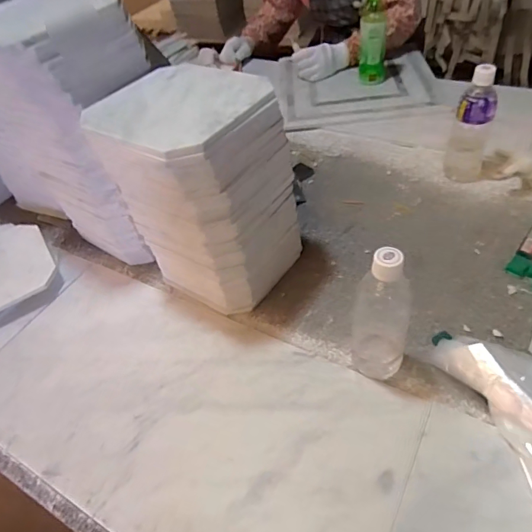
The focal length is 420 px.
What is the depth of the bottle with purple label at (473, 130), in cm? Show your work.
Opposite edges: (486, 63), (458, 182)
Physical span ≈ 22.3 cm
Span in pixels = √((486 - 458)² + (182 - 63)²) = 122 px
Depth = focal length · physical span / span in pixels = 420 · 22.3 / 122 = 76.8 cm
